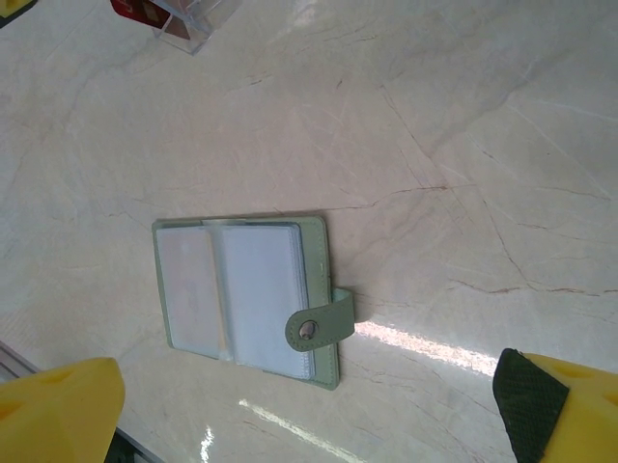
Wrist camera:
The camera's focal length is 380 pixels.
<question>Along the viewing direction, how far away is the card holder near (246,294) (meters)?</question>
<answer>about 0.251 m</answer>
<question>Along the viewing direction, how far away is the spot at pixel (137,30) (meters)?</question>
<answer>about 0.277 m</answer>
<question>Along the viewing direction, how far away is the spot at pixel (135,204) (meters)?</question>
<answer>about 0.313 m</answer>
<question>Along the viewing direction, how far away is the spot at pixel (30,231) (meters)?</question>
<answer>about 0.436 m</answer>
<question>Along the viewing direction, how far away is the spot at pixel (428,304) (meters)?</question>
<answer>about 0.191 m</answer>
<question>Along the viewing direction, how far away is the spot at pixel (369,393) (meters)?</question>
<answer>about 0.218 m</answer>
